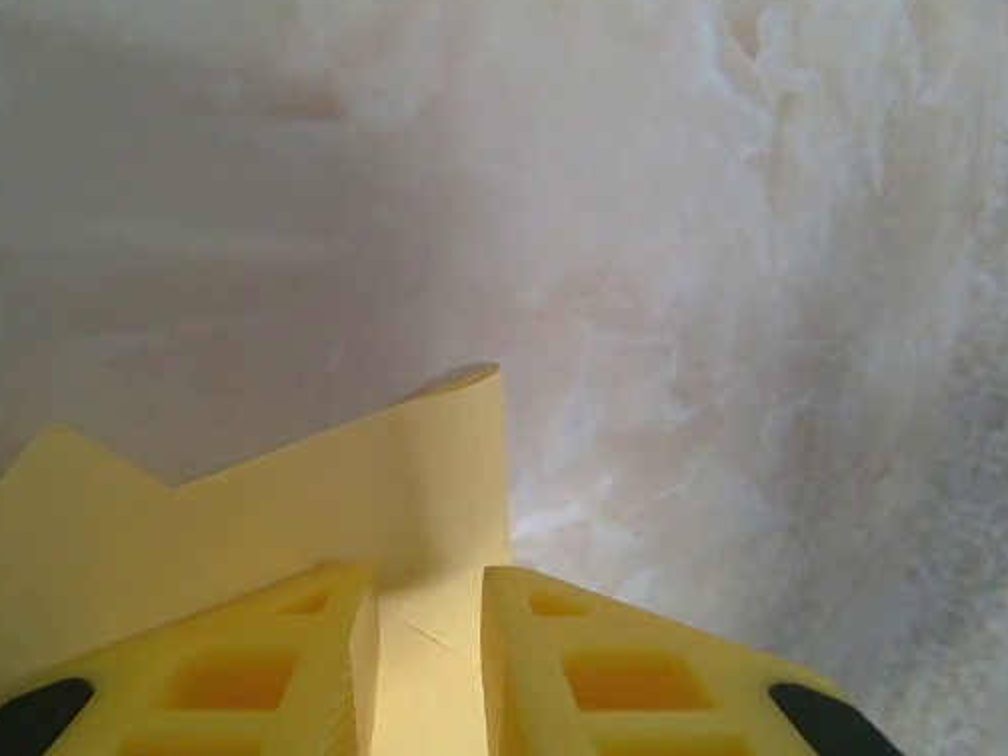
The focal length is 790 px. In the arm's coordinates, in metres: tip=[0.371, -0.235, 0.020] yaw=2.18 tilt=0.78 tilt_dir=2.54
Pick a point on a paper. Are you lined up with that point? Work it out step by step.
Paper: pixel (299, 507)
Where the gripper would land if lowered straight down: (397, 582)
Error right in the image ≈ -0.015 m
Error up in the image ≈ 0.014 m
Image right, in the arm's axes = (cos(yaw), sin(yaw)) = (cos(2.18), sin(2.18)) = (-0.572, 0.820)
Image up, in the arm's axes = (-sin(yaw), cos(yaw)) = (-0.820, -0.572)
Move = error right × image right + error up × image up = -0.015 × (-0.572, 0.820) + 0.014 × (-0.820, -0.572) = (-0.003, -0.020) m
New position = tip + move = (0.371, -0.235) + (-0.003, -0.020) = (0.368, -0.255) m
Distance to move = √((-0.003)² + (-0.020)²) = 0.02022 m
Lined up (within 0.02 m)? 0.02022 ≥ 0.02, so no
